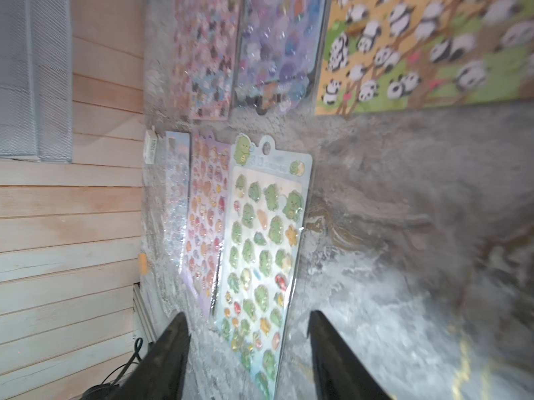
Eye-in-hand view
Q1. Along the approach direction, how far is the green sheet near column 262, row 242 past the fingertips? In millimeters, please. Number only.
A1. 88

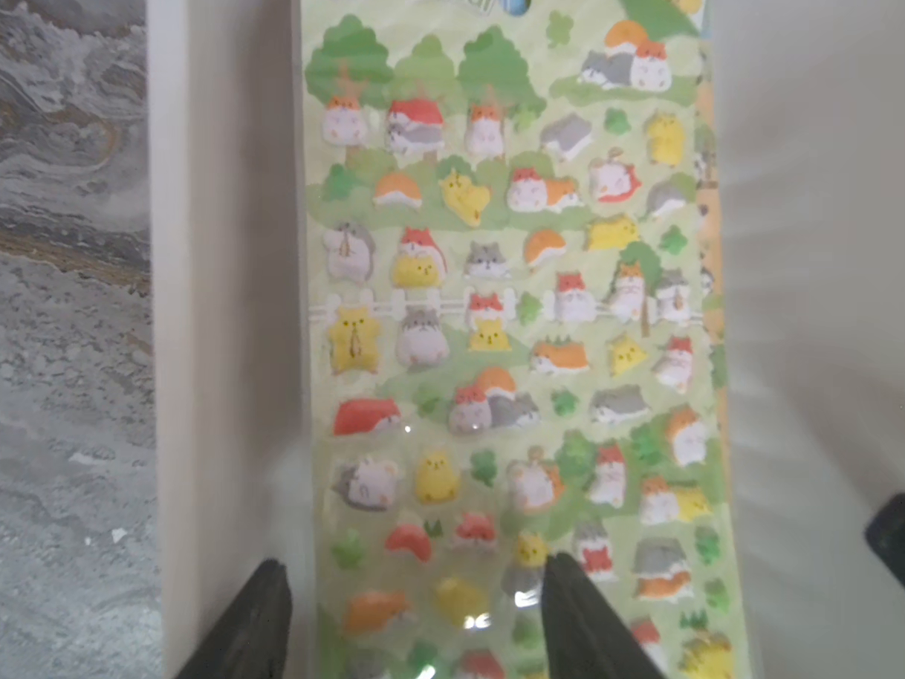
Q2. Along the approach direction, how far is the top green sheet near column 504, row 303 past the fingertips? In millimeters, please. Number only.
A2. 31

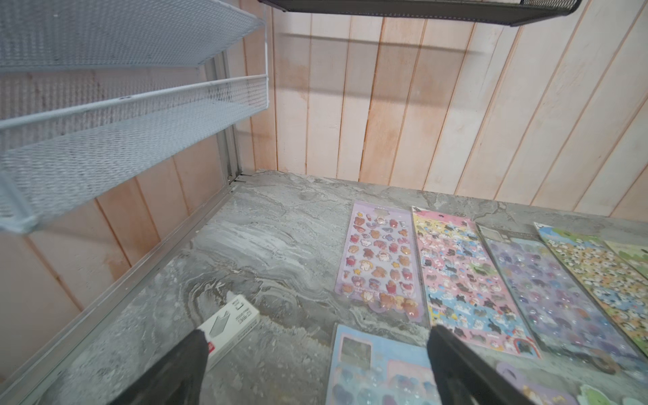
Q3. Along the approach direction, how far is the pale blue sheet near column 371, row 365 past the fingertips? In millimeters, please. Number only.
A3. 53

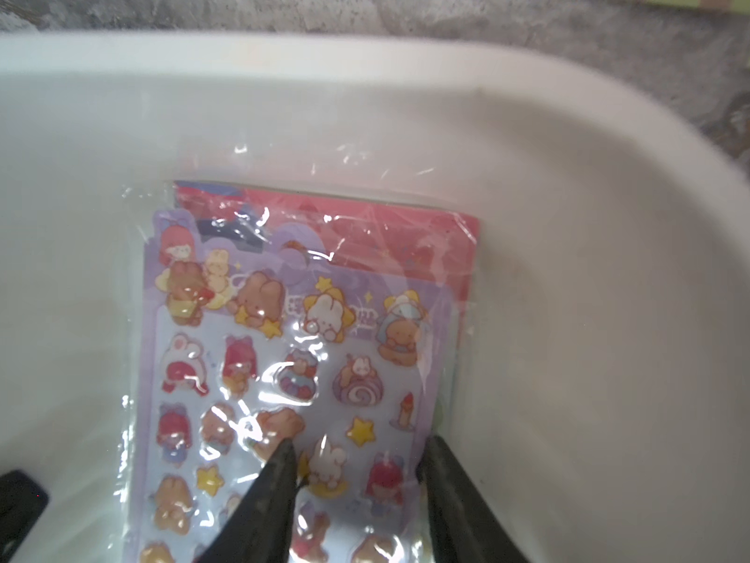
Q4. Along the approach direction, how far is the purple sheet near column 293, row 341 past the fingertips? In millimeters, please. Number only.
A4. 17

